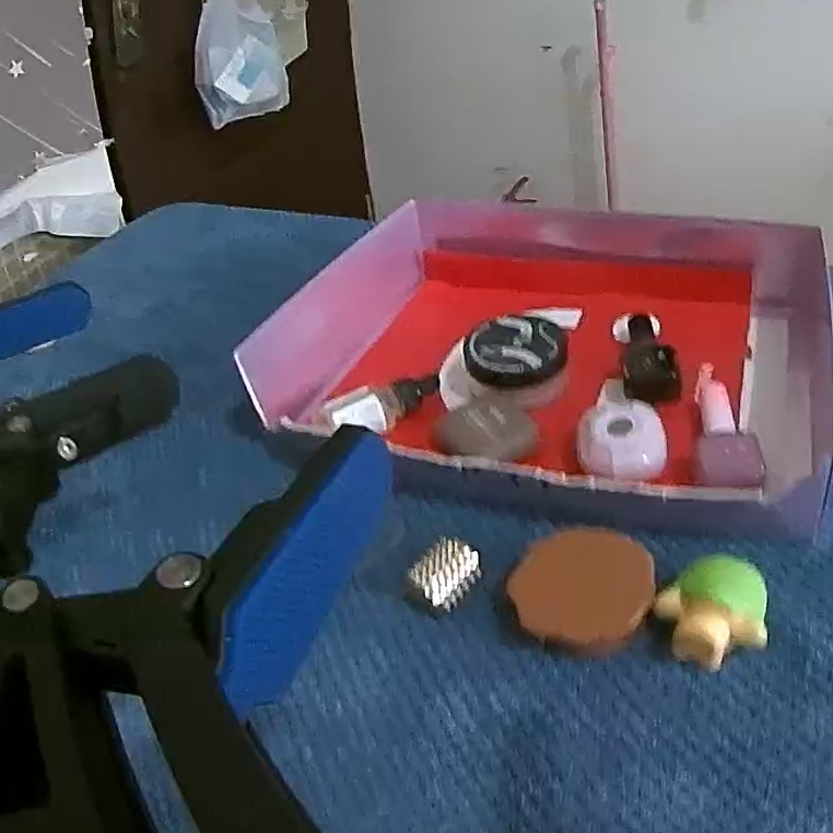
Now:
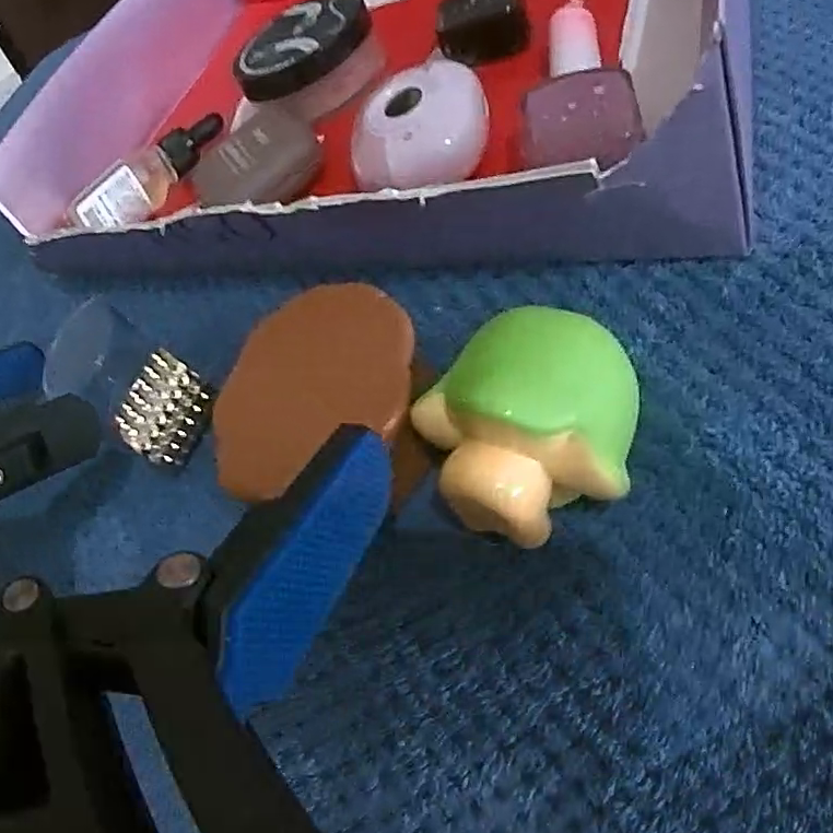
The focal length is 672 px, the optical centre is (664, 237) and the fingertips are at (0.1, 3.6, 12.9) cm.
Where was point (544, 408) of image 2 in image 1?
[737, 601]
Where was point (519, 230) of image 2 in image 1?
[704, 518]
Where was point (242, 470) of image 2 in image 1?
[539, 623]
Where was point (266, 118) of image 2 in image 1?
[495, 400]
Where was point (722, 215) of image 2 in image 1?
[806, 526]
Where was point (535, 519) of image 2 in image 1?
[721, 652]
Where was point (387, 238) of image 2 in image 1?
[619, 508]
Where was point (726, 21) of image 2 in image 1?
out of view
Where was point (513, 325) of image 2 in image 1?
[716, 563]
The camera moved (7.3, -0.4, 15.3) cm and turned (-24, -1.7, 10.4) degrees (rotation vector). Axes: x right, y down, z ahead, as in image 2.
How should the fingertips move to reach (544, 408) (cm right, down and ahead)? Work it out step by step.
Match in image 1: (737, 601)
Lens distortion: too large to triangulate
Depth by eye ≈ 11.7 cm
Right of the camera ≈ -2.2 cm
Down from the camera ≈ 3.1 cm
From the fingertips = (right, down, depth) - fingertips = (-2.2, 3.1, 11.7) - (0.1, 3.6, 12.9) = (-2.3, -0.5, -1.2) cm
Between the fingers? maybe
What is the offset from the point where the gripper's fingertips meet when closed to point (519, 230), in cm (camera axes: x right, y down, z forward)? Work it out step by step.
Match in image 1: (704, 518)
Lens distortion: large, but it has little effect on this depth
Corrected for the turn = (704, 518) rotated by (24, 1.7, -10.4) degrees = (742, 211)
Disparity in x = 742 - 519 = 223 px
Pixels from centre = 742 - 664 = 78 px
Depth = (focal length · move right - pixels from centre · move ahead) / disparity = (672 · 7.3 - 78 · 15.3) / 223 = (4905.6 - 1193.4) / 223 = 3712.2 / 223 = 16.6 cm
Right of the camera = (x - centre x) · depth / focal length = (519 - 664) · 16.6 / 672 = -3.6 cm
Down from the camera = (y - centre y) · depth / focal length = (230 - 237) · 16.6 / 672 = -0.2 cm
From the fingertips = (right, down, depth) - fingertips = (-3.6, -0.2, 16.6) - (0.1, 3.6, 12.9) = (-3.7, -3.8, 3.7) cm
Between the fingers? no
